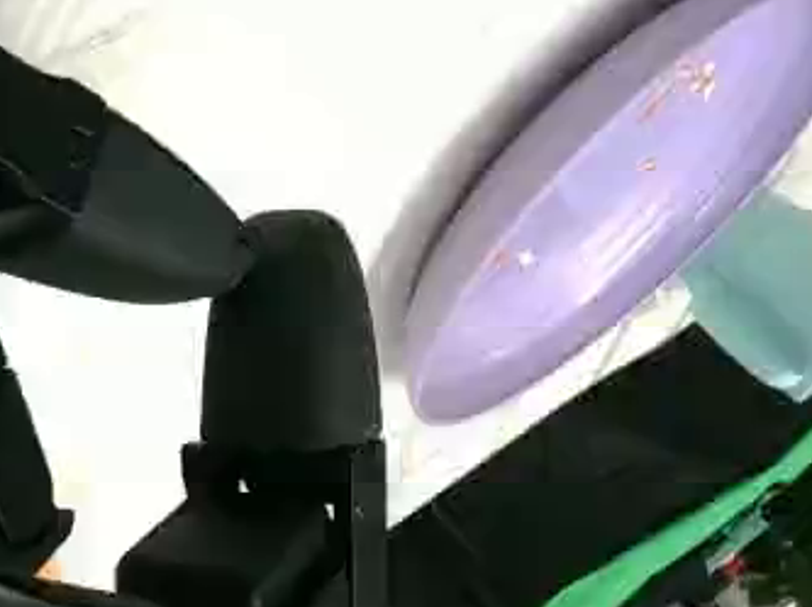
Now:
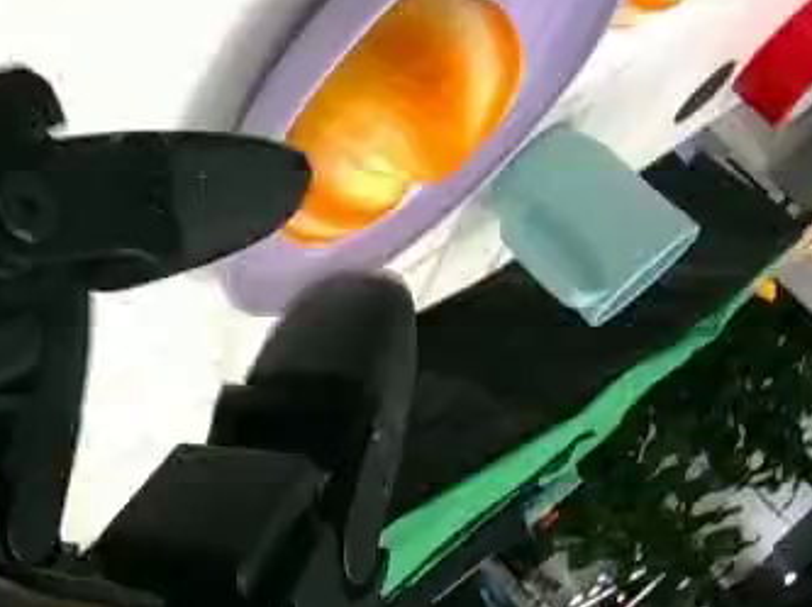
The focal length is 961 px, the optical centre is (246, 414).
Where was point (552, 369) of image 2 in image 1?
[737, 422]
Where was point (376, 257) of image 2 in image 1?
[562, 354]
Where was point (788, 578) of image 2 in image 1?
out of view
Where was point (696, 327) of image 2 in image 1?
out of view
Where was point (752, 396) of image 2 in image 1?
out of view
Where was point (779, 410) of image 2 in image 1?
out of view
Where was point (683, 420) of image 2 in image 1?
out of view
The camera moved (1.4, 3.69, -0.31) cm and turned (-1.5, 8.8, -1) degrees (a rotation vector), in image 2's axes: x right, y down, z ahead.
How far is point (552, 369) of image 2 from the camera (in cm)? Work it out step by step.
Match in image 1: (737, 422)
Lens distortion: small
With the camera's turn undone = (737, 422) rotated by (1.5, -8.8, 1) degrees = (563, 404)
Parallax in y = 404 - 369 = 35 px
Pixels from centre = 404 - 414 = -10 px
Depth = (focal length · move down - pixels from centre · move ahead) / parallax = (961 · 3.69 - (-10) · (-0.31)) / 35 = (3546.09 - 3.1) / 35 = 3542.99 / 35 = 101.2 cm
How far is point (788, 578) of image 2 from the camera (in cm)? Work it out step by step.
Match in image 1: out of view, so can't triangulate
Depth ≈ 431.4 cm
